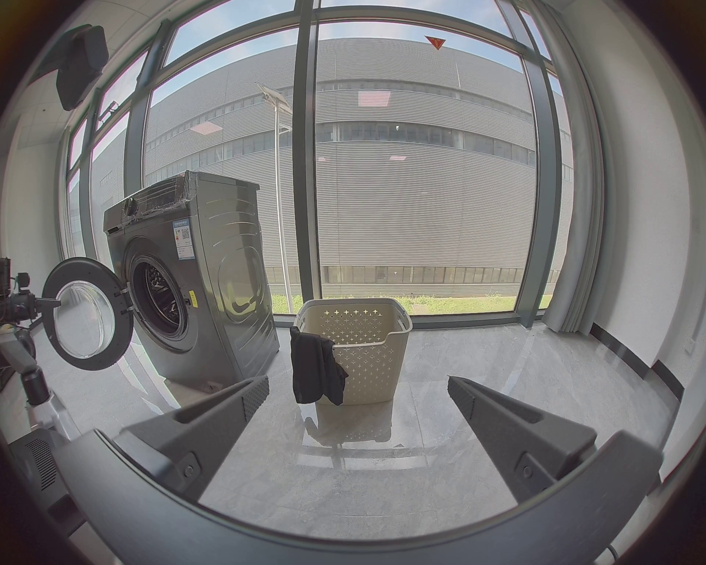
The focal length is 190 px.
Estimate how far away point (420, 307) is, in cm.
117.6
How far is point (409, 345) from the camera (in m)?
1.00
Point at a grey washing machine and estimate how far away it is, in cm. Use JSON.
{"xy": [185, 240], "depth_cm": 40.3}
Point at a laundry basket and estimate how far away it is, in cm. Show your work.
Location: (368, 330)
Endpoints: (352, 298), (354, 404)
Apparent span = sqrt((354 - 352)^2 + (404 - 298)^2) = 106 px
Real span: about 41.4 cm
Distance from the camera = focal length * real span / apparent span = 190 * 41.4 / 106 = 74.2 cm
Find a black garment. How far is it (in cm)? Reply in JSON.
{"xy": [317, 371], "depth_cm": 53.9}
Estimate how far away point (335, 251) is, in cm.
104.5
